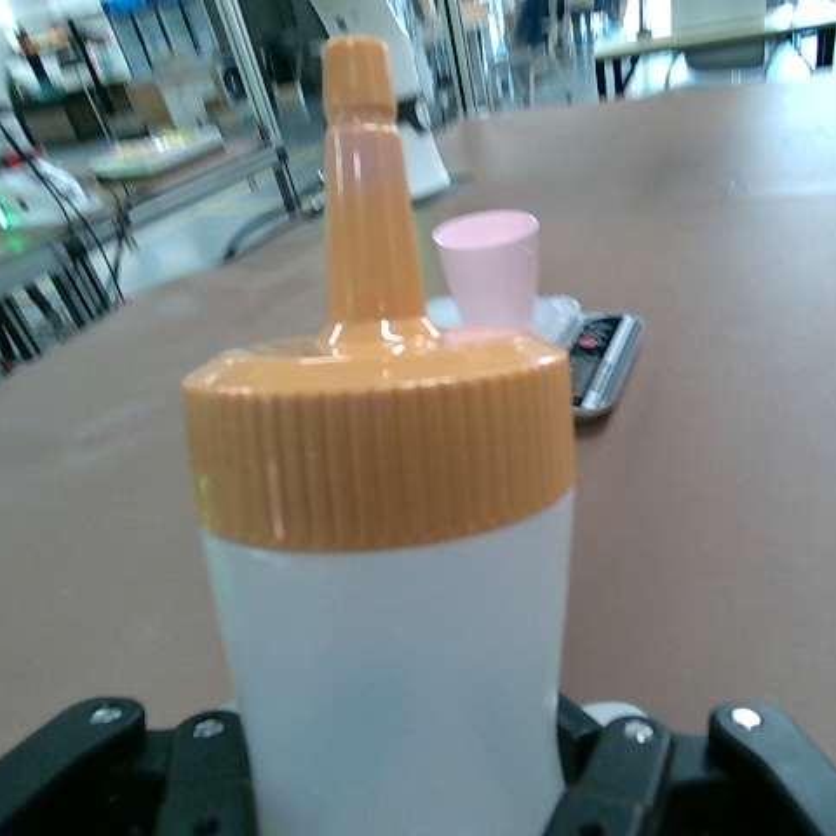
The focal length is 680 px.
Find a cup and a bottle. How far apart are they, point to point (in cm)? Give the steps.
Cup: at (488, 248), depth ≈ 46.5 cm
Bottle: at (384, 460), depth ≈ 7.0 cm
Difference in the image plane ≈ 12.4 cm
Depth difference = 46.5 - 7.0 = 39.5 cm
Straight-line distance = sqrt(difference in the image plane^2 + depth difference^2) = sqrt(12.4^2 + 39.5^2) = 41.4 cm
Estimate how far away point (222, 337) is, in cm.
73.4
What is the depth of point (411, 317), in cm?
8.9
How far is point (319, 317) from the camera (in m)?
0.73
